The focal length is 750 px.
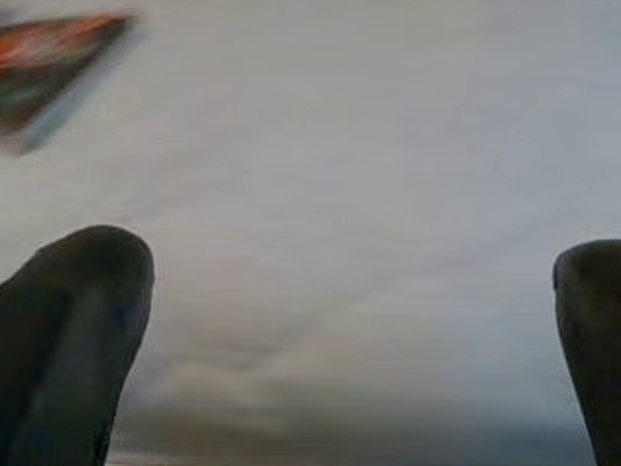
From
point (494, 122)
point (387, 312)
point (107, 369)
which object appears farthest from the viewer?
point (494, 122)

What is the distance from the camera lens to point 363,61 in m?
0.57

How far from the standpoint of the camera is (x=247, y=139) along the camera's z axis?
19.42 inches

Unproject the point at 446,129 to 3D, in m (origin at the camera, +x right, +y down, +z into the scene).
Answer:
(0.088, -0.066, 0.483)

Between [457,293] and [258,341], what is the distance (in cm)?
10.3

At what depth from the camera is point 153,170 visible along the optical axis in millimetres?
472

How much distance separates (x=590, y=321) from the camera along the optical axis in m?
0.09

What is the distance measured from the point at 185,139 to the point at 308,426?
0.22m

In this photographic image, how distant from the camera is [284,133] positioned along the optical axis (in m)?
0.50

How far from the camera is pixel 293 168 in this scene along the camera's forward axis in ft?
1.52

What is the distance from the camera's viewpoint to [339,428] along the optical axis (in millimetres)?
372

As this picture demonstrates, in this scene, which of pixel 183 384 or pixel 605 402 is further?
pixel 183 384

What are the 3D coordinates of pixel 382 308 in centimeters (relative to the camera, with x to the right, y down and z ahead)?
(3.6, 3.8, 38.3)

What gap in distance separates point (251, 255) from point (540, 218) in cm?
15.9

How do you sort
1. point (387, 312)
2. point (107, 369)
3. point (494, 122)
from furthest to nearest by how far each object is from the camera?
point (494, 122) > point (387, 312) > point (107, 369)

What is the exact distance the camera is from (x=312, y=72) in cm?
56.0

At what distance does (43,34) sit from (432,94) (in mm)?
341

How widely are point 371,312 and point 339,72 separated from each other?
0.24m

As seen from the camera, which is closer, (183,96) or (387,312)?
(387,312)

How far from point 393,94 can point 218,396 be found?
252 mm

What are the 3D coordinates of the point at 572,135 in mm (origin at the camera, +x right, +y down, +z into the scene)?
(163, -61, 468)

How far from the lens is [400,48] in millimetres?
581

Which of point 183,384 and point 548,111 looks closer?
point 183,384
